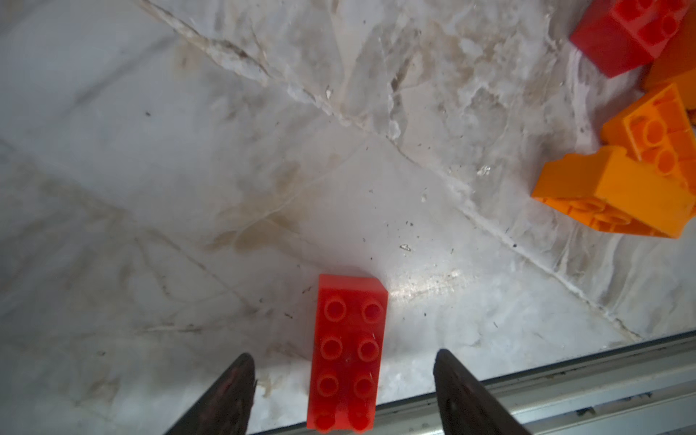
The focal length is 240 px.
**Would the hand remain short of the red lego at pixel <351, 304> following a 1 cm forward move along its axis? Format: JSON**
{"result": true}

